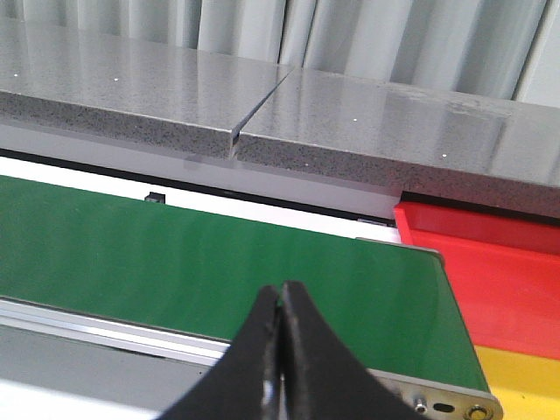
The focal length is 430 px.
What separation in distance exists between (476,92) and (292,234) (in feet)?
3.09

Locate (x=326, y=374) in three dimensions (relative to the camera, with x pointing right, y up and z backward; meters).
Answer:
(0.008, -0.029, -0.071)

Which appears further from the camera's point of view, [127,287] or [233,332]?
[127,287]

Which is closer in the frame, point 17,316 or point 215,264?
point 17,316

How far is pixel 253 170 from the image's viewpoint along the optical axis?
22.21 inches

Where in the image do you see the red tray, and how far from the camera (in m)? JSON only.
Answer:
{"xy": [491, 271], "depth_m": 0.497}

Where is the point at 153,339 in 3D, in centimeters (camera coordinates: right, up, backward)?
(-7.4, -8.4, -26.1)

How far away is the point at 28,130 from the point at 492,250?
624mm

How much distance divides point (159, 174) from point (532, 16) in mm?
938

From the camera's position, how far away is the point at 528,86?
1059 mm

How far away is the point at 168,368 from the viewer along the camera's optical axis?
0.27 meters

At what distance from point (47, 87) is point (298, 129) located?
350 millimetres

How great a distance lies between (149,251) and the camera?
0.33 meters

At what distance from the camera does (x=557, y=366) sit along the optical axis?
33.4 cm

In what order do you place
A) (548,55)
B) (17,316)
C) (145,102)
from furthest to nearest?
1. (548,55)
2. (145,102)
3. (17,316)

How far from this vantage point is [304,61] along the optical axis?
1.14 m

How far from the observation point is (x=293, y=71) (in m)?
1.02

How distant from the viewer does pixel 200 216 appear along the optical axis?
1.263 ft
